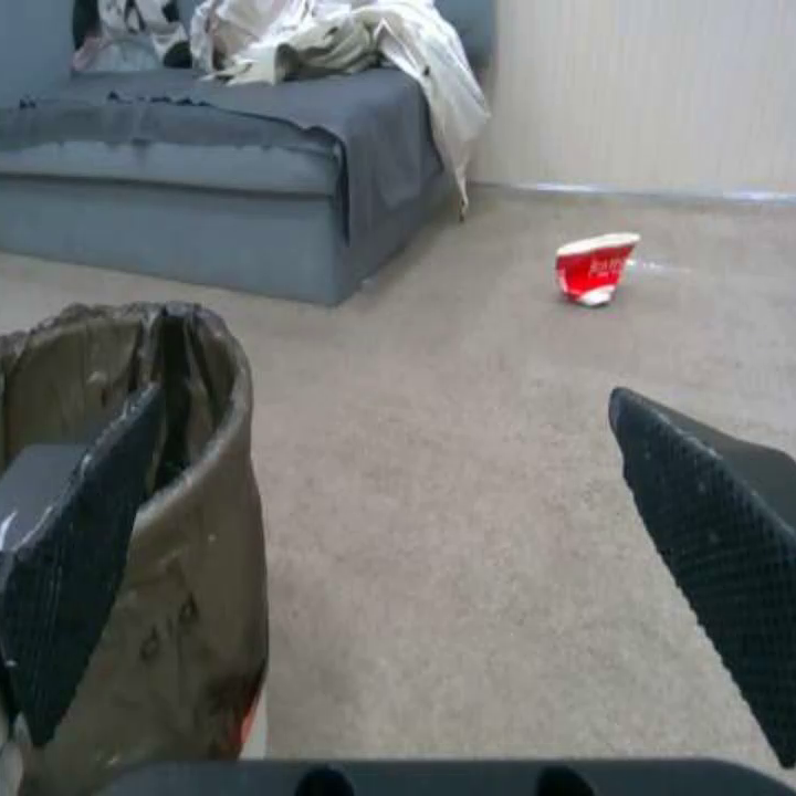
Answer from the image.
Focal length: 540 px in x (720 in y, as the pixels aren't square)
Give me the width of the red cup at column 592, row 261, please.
0.117 meters
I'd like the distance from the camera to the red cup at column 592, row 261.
0.931 meters
